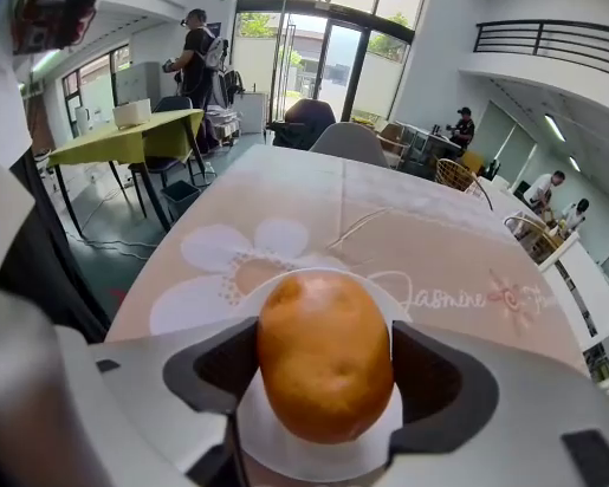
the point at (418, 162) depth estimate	2.568 m.
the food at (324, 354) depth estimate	0.063 m.
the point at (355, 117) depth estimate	3.204 m.
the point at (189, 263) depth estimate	0.159 m.
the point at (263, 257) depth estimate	0.173 m.
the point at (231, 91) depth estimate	2.484 m.
